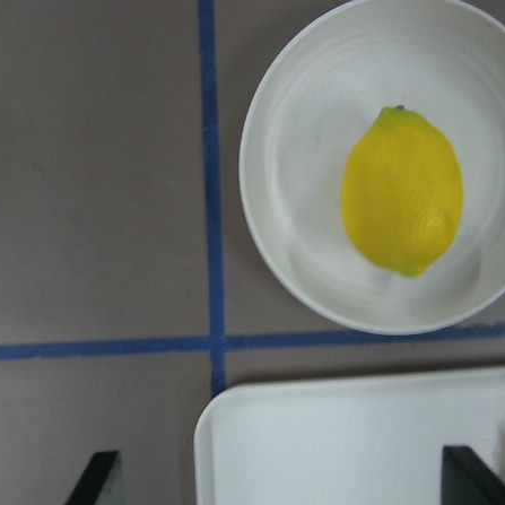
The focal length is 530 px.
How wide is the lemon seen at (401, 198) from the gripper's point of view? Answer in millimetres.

Somewhere near 72 millimetres.

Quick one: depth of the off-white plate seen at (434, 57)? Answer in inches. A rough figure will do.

About 13 inches.

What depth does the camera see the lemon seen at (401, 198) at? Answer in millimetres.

It's about 277 millimetres away.

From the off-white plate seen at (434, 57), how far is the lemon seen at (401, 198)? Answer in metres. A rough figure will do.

My estimate is 0.11 metres.

